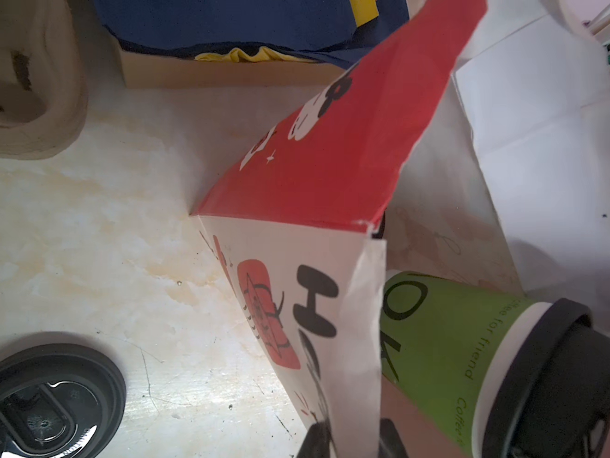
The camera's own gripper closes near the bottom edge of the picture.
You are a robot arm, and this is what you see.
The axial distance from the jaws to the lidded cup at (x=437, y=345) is 5 cm.
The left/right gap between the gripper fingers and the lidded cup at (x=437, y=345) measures 4 cm right.
